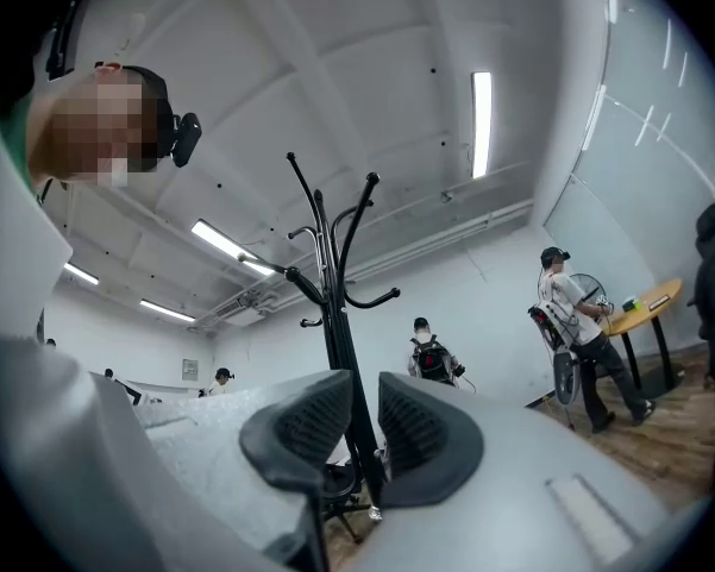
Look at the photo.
* **estimated 3D distance, the spot at pixel (307, 255) to the spot at pixel (395, 238):** 1.59 m
* **depth to the spot at pixel (484, 211):** 2.61 m
* **far object the spot at pixel (307, 255) vs the spot at pixel (458, 340):** the spot at pixel (307, 255)
* **camera depth of the spot at pixel (220, 332):** 4.59 m
* **depth at the spot at pixel (446, 175):** 2.69 m
* **the spot at pixel (395, 238) camera range:** 3.16 m
* **d(the spot at pixel (458, 340), the spot at pixel (484, 211)):** 2.31 m
